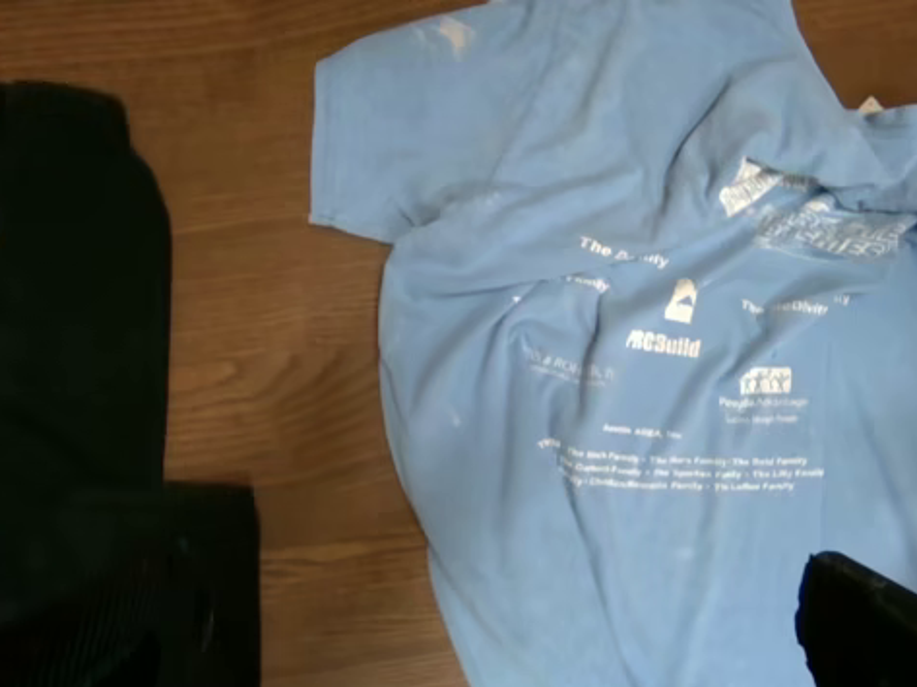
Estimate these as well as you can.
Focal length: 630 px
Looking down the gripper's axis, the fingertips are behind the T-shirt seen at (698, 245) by 357 mm.
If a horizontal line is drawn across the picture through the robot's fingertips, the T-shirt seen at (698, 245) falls above it.
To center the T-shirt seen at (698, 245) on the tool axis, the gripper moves 136 mm right and 56 mm down.
